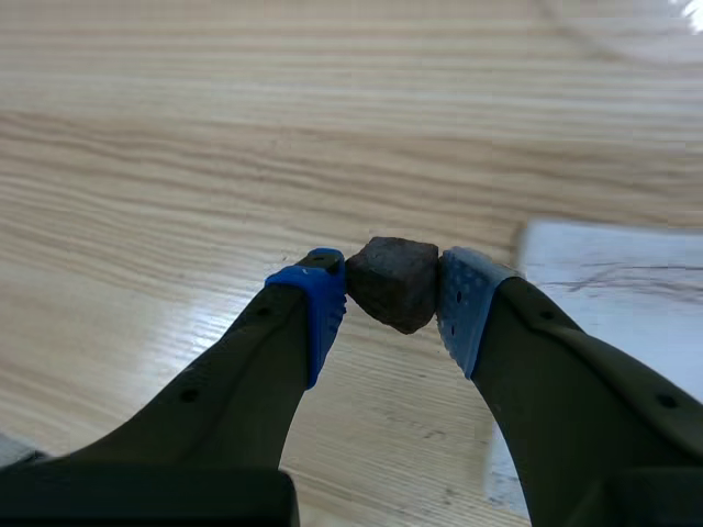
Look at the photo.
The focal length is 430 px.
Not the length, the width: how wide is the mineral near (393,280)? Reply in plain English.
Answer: To grasp the mineral near (393,280), the gripper must open about 0.029 meters.
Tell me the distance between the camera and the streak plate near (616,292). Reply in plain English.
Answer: The streak plate near (616,292) has a depth from the camera of 0.121 meters.
